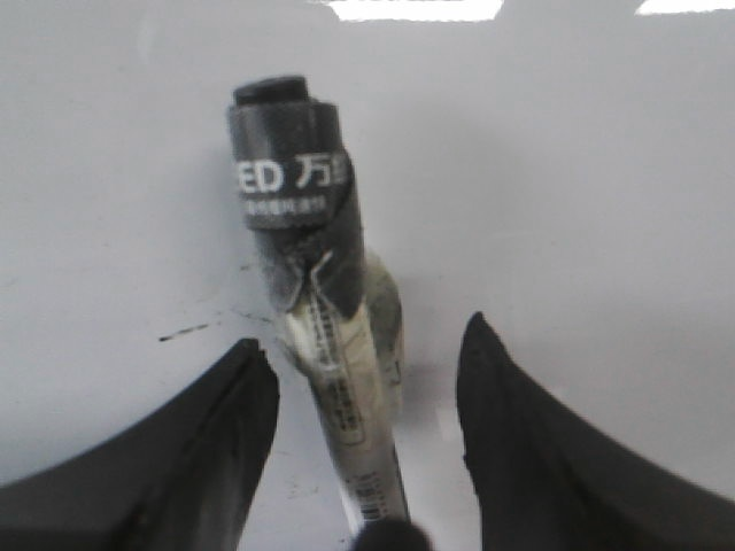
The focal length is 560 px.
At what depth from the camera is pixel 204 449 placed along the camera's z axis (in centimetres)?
8.2

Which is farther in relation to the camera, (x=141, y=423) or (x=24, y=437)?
(x=24, y=437)

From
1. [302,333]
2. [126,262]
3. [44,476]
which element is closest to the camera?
[44,476]

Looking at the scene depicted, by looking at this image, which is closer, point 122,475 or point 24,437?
point 122,475

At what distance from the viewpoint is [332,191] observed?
97 millimetres

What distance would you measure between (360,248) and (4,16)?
8.2 centimetres

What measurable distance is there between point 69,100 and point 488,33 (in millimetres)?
89

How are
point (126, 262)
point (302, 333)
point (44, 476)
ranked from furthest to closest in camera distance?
point (126, 262), point (302, 333), point (44, 476)

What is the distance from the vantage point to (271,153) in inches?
3.65

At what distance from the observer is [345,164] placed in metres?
0.100

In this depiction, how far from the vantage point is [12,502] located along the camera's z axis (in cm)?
6.4

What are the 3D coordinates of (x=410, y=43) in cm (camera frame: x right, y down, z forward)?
(0.9, -4.5, 12.2)

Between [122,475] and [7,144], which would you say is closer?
[122,475]

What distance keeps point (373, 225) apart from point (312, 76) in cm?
3.7

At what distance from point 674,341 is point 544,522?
102 millimetres

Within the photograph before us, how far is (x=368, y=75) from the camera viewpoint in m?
0.123

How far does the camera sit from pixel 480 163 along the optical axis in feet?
0.438

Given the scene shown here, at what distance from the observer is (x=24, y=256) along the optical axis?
0.124 metres

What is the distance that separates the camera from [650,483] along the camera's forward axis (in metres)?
0.070

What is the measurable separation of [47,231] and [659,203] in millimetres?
145

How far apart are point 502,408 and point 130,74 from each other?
0.097 meters

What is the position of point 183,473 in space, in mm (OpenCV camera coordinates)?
(-24, 29, 74)

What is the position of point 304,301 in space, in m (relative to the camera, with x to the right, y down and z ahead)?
(-0.012, 0.009, 0.103)
